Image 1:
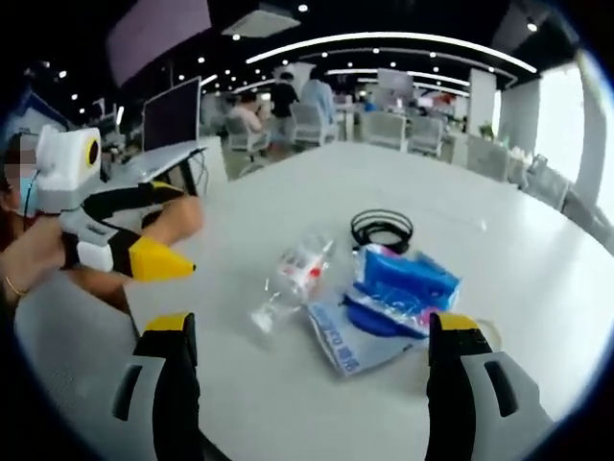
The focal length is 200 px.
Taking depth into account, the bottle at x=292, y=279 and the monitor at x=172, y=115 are 27.2 in apart.
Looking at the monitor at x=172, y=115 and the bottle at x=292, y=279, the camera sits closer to the bottle.
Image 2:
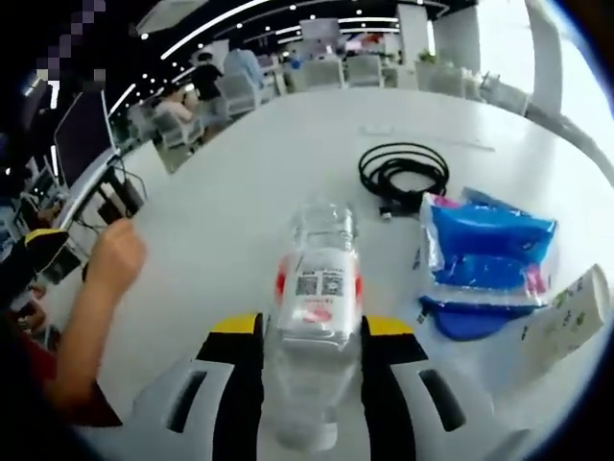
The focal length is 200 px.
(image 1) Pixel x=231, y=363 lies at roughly 7.2 in from the camera.
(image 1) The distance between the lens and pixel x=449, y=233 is 14.3 in.
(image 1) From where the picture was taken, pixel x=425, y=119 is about 87.5 in away.
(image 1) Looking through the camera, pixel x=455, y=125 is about 146.1 in away.
